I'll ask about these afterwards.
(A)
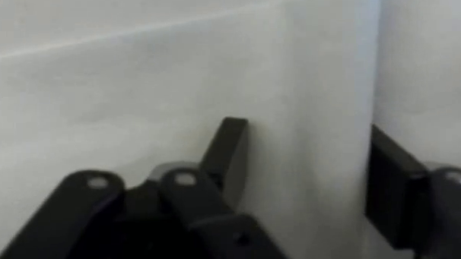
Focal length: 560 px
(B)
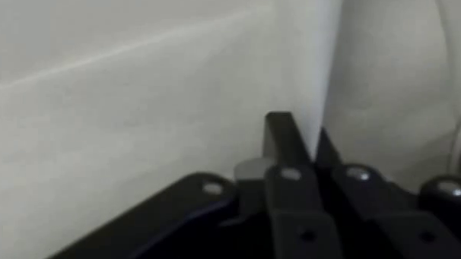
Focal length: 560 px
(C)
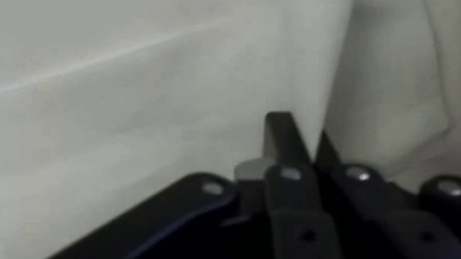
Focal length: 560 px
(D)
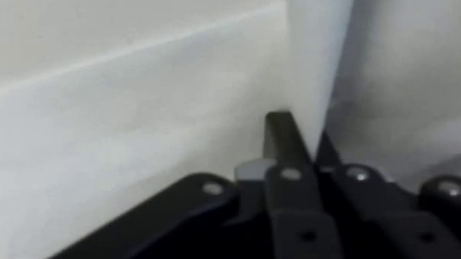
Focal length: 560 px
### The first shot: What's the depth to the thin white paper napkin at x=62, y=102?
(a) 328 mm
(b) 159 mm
(b)

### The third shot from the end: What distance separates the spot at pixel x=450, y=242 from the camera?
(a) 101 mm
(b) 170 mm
(a)

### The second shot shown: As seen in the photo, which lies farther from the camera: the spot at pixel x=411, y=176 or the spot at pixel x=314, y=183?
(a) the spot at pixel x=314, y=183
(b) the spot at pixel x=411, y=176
(b)

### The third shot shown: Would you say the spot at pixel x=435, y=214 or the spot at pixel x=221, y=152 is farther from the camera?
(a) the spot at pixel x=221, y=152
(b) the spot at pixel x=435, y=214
(a)

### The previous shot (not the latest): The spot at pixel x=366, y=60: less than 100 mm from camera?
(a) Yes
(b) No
(b)

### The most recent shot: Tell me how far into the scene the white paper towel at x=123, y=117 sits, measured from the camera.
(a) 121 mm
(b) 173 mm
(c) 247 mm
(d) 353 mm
(b)

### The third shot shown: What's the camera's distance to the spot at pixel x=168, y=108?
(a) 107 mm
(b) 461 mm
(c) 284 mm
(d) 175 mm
(d)

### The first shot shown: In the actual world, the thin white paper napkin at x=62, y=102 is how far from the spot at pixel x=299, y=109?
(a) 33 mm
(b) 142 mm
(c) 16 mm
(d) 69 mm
(d)

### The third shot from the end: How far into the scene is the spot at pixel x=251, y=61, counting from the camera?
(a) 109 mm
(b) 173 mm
(b)

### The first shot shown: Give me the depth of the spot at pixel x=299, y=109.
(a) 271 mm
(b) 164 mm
(b)

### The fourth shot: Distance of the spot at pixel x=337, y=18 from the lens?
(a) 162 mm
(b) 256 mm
(a)

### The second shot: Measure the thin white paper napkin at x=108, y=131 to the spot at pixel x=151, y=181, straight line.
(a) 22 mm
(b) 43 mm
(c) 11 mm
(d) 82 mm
(a)

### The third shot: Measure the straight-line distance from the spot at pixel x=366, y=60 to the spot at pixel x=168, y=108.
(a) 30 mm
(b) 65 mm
(b)

